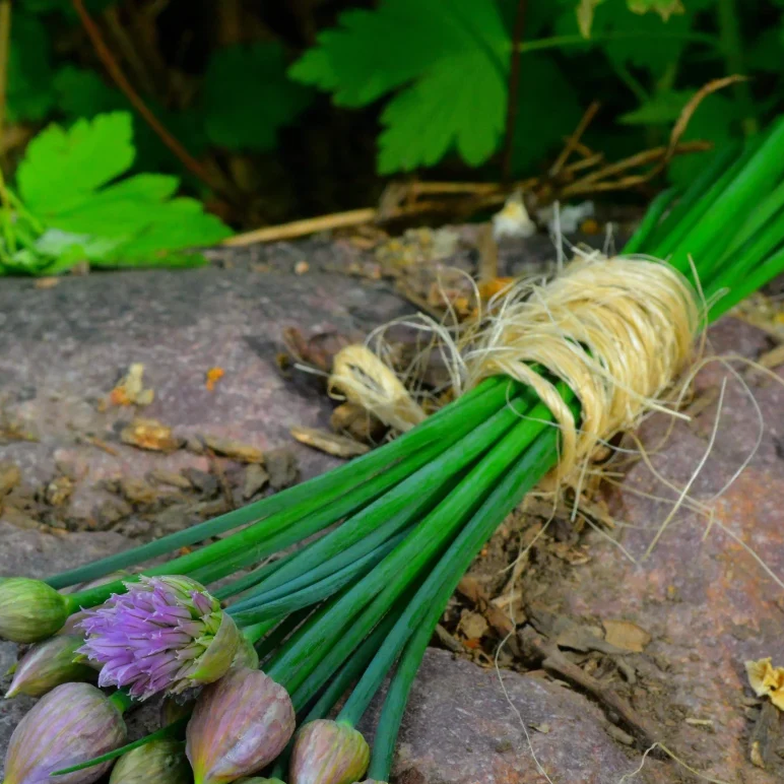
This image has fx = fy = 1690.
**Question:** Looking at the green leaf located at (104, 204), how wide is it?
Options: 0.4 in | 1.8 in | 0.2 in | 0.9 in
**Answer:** 1.8 in

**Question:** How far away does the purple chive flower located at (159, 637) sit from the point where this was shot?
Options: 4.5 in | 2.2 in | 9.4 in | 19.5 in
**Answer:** 9.4 in

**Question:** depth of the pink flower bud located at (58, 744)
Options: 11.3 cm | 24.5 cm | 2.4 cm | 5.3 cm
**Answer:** 24.5 cm

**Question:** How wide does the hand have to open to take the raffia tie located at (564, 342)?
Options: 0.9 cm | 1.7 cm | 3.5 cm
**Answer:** 3.5 cm

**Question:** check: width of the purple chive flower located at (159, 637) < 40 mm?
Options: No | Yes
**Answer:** Yes

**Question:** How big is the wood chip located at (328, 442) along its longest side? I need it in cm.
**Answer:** 1.6 cm.

